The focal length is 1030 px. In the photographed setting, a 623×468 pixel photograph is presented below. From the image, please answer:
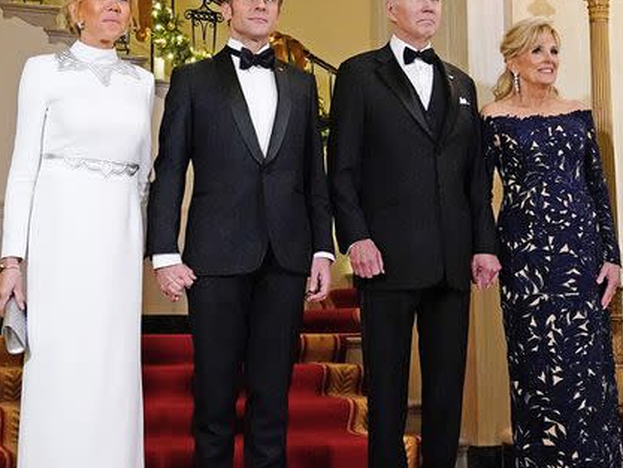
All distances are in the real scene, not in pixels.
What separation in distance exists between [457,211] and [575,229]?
0.49 meters

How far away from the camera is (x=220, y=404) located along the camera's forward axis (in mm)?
3056

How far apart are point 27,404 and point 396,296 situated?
1190 mm

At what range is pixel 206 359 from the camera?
306 centimetres

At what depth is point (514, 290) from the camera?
3632 mm

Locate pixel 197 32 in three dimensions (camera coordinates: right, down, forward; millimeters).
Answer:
(-1093, -1941, 9937)

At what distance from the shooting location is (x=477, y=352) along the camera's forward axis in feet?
16.9

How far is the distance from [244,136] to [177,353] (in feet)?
8.77

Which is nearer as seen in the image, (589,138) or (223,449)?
(223,449)

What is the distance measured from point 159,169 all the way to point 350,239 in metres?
0.64

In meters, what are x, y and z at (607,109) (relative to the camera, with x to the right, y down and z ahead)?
(1.40, -0.59, 4.87)

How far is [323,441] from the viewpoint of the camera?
4.88m

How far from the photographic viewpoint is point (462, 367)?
3.42 metres

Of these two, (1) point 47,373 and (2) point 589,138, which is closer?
(1) point 47,373

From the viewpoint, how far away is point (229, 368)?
10.1 feet

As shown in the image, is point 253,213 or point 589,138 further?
point 589,138

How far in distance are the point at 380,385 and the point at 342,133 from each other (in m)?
0.83

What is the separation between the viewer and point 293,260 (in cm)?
311

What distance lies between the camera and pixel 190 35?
9.62 m

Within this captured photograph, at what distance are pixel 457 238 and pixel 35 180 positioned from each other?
1.35 metres

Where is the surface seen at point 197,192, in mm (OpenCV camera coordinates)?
(-347, -128, 3145)
